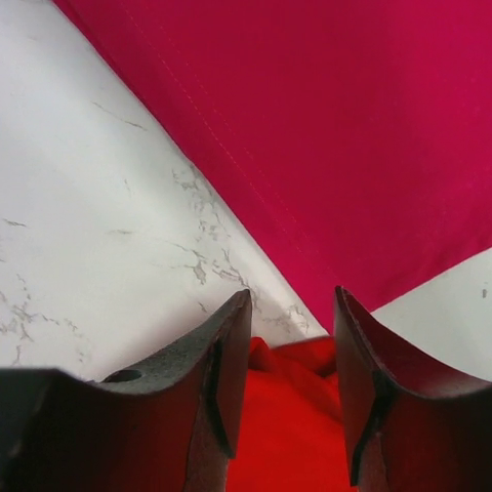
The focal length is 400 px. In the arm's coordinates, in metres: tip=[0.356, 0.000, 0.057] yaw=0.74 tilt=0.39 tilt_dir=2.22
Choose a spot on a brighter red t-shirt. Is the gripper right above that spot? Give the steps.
Brighter red t-shirt: pixel (289, 420)
Going straight down, the gripper lands at: (287, 240)
Error right in the picture ≈ -0.001 m
Error up in the picture ≈ -0.074 m
Picture right, in the arm's axes = (cos(yaw), sin(yaw)) = (cos(0.74), sin(0.74)) = (0.738, 0.674)
Picture up, in the arm's axes = (-sin(yaw), cos(yaw)) = (-0.674, 0.738)
Move = error right * picture right + error up * picture up = -0.001 * (0.738, 0.674) + (-0.074) * (-0.674, 0.738) = (0.049, -0.055) m
Target = tip + move = (0.356, 0.000) + (0.049, -0.055) = (0.405, -0.055) m
Length of the move = sqrt(0.049^2 + (-0.055)^2) = 0.074 m
Lined up (within 0.02 m)? 0.074 >= 0.02, so no
